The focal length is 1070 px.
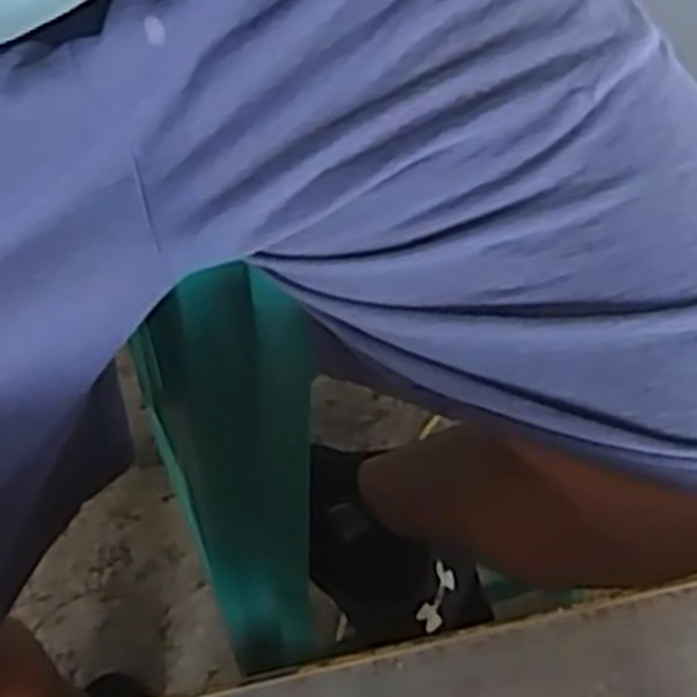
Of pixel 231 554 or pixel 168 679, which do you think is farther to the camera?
pixel 168 679

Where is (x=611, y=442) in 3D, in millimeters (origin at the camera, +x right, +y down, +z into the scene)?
(101, 36, 411)

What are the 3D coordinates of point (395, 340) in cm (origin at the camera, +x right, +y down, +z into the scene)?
(1.9, -0.3, 44.2)

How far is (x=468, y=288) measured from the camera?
41.7cm

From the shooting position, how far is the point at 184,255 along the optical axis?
43.9 cm

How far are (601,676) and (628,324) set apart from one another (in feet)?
0.417

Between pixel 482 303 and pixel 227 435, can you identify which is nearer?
pixel 482 303

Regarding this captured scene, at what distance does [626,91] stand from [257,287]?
193 mm

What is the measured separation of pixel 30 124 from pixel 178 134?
5.9 cm

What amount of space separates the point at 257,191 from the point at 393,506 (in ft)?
1.142

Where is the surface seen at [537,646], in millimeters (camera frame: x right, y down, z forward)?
(63, 100, 356)

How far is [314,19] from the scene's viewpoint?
1.345 feet

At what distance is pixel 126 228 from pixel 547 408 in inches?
7.23

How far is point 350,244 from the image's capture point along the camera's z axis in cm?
42.6

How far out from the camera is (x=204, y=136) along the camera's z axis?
42.8cm

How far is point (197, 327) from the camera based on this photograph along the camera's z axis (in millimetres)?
561

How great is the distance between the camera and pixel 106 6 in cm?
40.4

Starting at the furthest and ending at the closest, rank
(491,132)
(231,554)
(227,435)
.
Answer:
1. (231,554)
2. (227,435)
3. (491,132)

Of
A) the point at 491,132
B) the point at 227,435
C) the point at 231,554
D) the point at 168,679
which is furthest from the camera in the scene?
the point at 168,679

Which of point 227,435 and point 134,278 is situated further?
point 227,435

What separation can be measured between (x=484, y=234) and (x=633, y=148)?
0.062 m

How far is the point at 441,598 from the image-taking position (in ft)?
2.867

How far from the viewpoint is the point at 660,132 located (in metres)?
0.404
